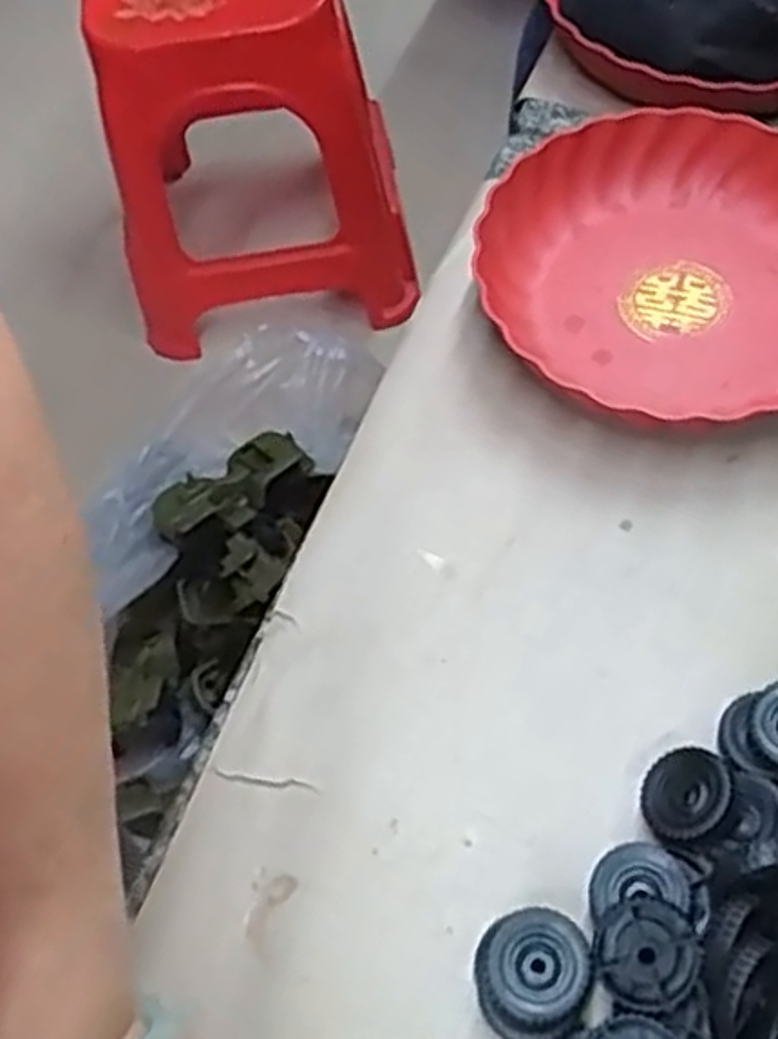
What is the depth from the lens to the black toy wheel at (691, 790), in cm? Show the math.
Opposite edges: (684, 747), (684, 844)
Physical size across the view: about 4.5 cm
Size in pixels = 844 - 747 = 97 px
Focal length: about 1100 px
Depth = focal length * physical size / size in pixels = 1100 * 4.5 / 97 = 51.0 cm
